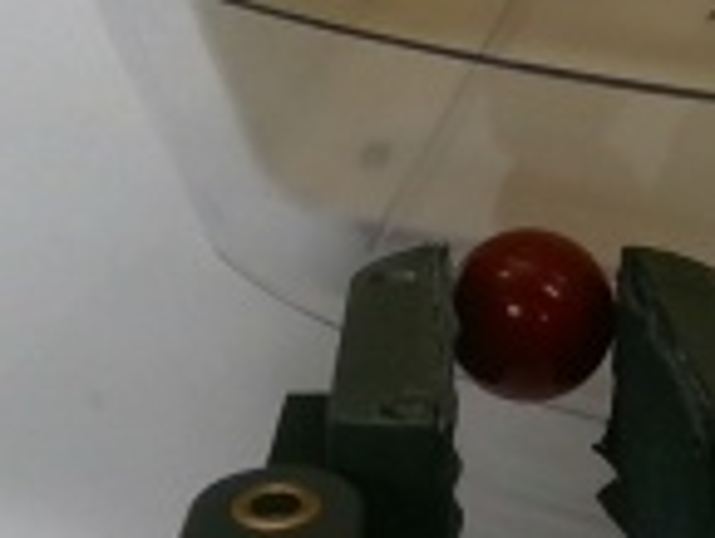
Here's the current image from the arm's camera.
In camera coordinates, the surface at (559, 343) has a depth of 9.8 cm.
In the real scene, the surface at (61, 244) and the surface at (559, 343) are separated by 13.1 cm, point to point.
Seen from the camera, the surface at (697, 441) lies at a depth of 7.4 cm.
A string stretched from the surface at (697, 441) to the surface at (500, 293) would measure 2.9 cm.
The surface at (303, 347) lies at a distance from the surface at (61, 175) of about 7.0 cm.
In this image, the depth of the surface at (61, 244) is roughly 20.6 cm.
